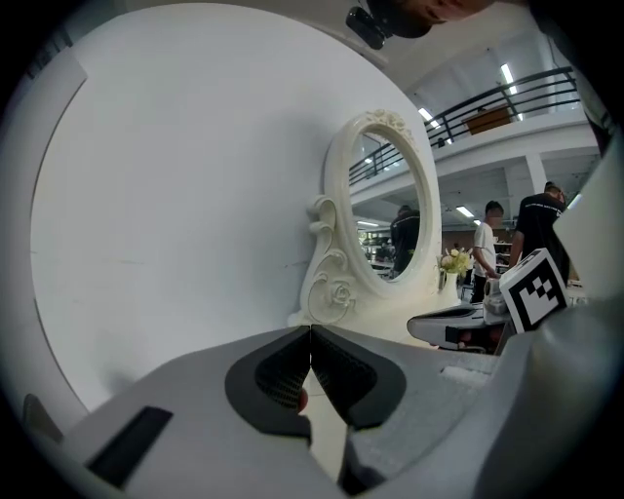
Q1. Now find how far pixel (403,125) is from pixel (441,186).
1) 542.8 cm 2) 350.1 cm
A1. 2)

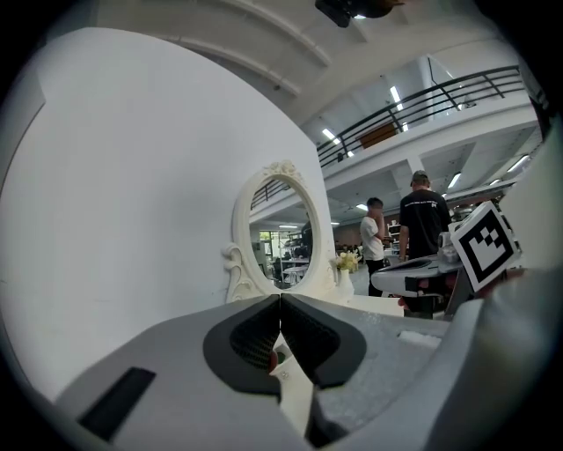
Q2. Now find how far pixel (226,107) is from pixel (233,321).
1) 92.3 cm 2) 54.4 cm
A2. 1)

